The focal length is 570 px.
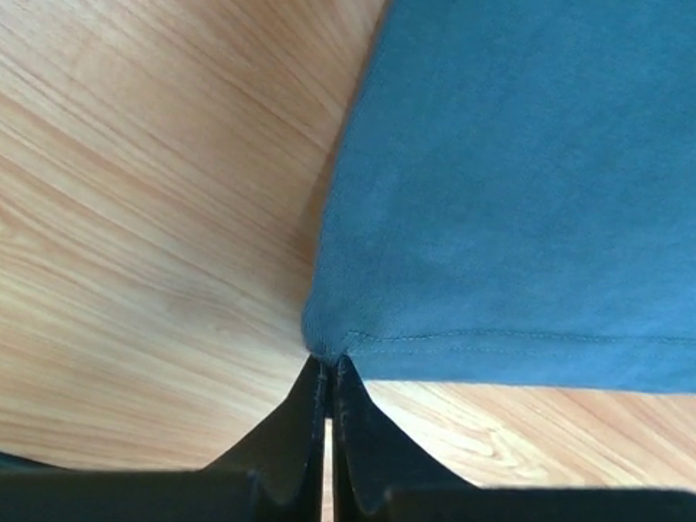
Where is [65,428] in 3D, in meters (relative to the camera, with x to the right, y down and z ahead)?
(-0.083, 0.049, 0.160)

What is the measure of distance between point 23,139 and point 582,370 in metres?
0.163

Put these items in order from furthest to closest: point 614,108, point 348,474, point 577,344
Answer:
point 577,344
point 614,108
point 348,474

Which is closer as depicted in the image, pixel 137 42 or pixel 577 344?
pixel 137 42

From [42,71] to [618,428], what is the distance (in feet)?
0.698

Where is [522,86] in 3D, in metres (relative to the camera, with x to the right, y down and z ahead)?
(0.034, -0.034, 0.113)

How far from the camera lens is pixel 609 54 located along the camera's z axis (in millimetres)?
111

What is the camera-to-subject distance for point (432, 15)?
10.1 centimetres

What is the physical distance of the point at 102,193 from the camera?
11.3cm

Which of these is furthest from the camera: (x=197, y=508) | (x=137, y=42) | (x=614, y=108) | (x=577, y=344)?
(x=577, y=344)

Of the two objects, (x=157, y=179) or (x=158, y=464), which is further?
(x=158, y=464)

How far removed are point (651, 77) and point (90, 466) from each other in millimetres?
185

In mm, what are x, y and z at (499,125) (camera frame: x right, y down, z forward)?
(31, -28, 118)

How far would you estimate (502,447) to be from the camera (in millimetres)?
206

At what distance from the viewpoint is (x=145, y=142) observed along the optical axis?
0.353 feet

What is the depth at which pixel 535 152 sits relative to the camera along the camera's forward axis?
0.123 metres

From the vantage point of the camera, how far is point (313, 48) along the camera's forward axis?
10.1 cm

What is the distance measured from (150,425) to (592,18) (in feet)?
0.498

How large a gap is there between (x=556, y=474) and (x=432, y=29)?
193 millimetres

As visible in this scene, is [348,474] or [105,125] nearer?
[348,474]

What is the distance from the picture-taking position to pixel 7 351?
137 mm

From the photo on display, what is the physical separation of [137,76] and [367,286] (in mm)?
70

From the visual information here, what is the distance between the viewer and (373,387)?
169mm
